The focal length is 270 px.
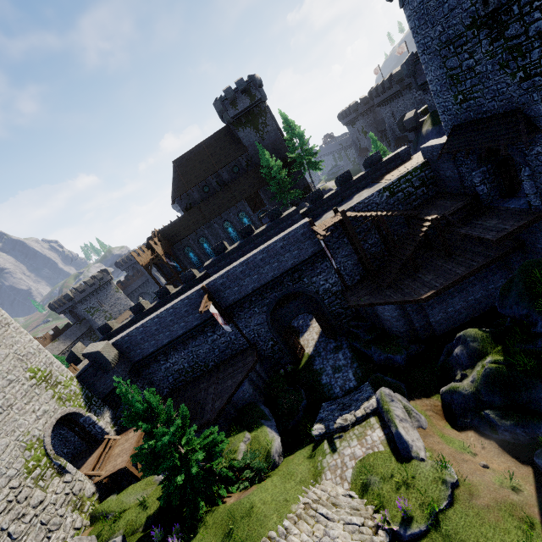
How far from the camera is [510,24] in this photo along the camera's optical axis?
11.3 meters

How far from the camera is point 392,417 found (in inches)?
484

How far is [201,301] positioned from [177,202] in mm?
30038

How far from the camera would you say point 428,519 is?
9.22 meters

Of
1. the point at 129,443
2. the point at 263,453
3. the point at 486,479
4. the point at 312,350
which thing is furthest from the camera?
the point at 312,350

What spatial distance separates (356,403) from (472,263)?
11.6 m

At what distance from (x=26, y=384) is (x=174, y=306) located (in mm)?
9806

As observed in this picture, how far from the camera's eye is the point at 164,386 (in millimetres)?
24812

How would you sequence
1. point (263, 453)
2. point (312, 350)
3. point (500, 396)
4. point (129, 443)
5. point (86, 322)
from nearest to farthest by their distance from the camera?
point (500, 396), point (263, 453), point (129, 443), point (312, 350), point (86, 322)

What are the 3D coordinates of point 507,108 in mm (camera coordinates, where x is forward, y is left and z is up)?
(13336, -11648, 7981)

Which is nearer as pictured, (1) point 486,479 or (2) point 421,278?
(1) point 486,479

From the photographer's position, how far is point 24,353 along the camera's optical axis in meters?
17.2

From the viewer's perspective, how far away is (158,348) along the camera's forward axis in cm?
2295

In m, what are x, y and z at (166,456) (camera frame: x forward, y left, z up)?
(13.12, 5.06, -9.00)

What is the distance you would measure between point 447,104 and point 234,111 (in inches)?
1346

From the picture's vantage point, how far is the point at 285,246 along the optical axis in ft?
69.9

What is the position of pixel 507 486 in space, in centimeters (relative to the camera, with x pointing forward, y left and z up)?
(988, -863, -786)

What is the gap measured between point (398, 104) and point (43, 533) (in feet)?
221

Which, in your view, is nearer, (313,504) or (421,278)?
(313,504)

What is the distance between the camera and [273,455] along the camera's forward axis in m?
14.8

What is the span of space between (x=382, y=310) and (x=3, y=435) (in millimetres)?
23309

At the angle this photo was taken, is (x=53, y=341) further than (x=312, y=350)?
Yes

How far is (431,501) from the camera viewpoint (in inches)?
363
